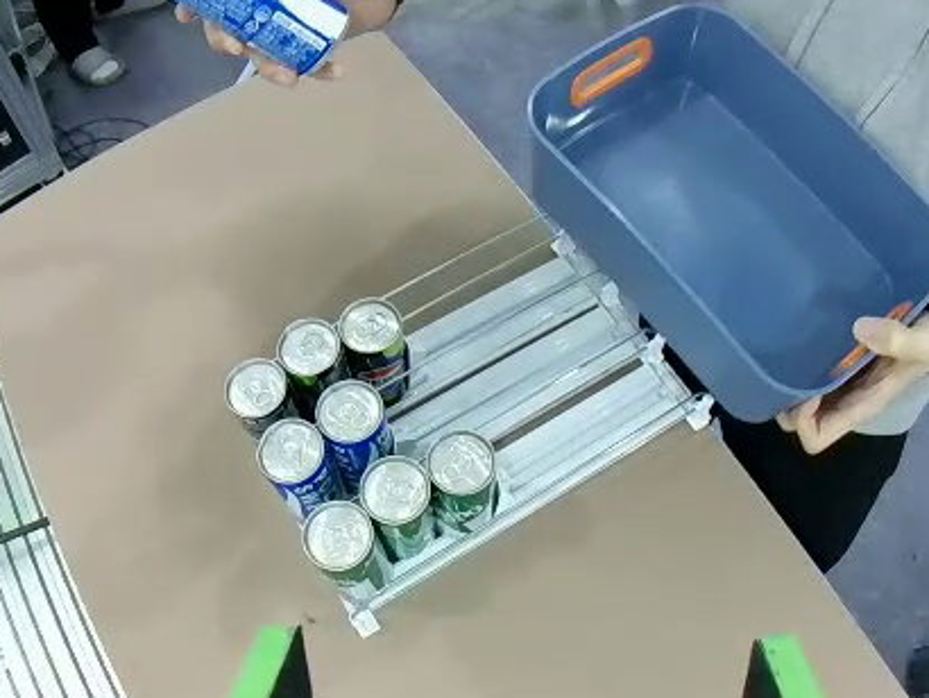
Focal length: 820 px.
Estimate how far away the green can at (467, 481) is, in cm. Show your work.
Real size ≈ 4.6 cm
Endpoints: (432, 484), (496, 479)
Apparent size = √((496 − 432)² + (484 − 479)²) = 64 px
Depth = focal length × real size ÷ apparent size = 820 × 4.6 ÷ 64 = 58.9 cm
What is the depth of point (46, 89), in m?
2.019
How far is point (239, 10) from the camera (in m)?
0.413
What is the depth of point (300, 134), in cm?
88.5
